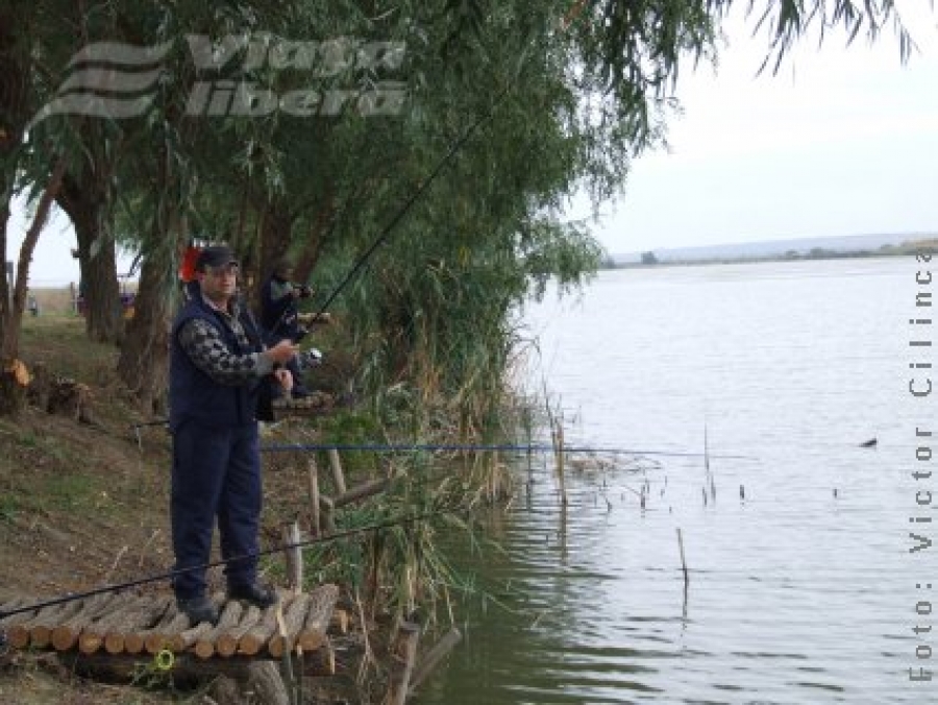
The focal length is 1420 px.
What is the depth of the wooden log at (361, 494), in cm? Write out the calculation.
Opposite edges: (333, 502), (389, 481)
Actual size ≈ 39.3 cm
Apparent size = √((389 − 333)² + (502 − 481)²) = 60 px
Distance from the camera = focal length × actual size / apparent size = 1420 × 39.3 / 60 = 930.1 cm
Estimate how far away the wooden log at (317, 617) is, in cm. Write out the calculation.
Opposite edges: (329, 584), (309, 651)
Actual size ≈ 30.9 cm
Apparent size = √((329 − 309)² + (651 − 584)²) = 70 px
Distance from the camera = focal length × actual size / apparent size = 1420 × 30.9 / 70 = 626.8 cm
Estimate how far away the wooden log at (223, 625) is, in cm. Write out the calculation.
Opposite edges: (237, 603), (197, 656)
Actual size ≈ 28.2 cm
Apparent size = √((237 − 197)² + (656 − 603)²) = 66 px
Distance from the camera = focal length × actual size / apparent size = 1420 × 28.2 / 66 = 606.7 cm
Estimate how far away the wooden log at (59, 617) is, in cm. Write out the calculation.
Opposite edges: (30, 645), (87, 599)
Actual size ≈ 30.5 cm
Apparent size = √((87 − 30)² + (645 − 599)²) = 73 px
Distance from the camera = focal length × actual size / apparent size = 1420 × 30.5 / 73 = 593.3 cm
